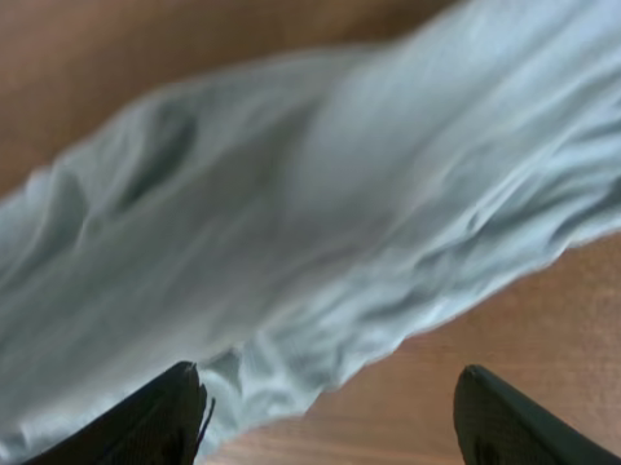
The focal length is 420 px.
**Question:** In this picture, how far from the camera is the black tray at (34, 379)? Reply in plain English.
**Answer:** I don't see any black tray in this image.

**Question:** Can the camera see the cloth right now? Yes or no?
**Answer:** Yes

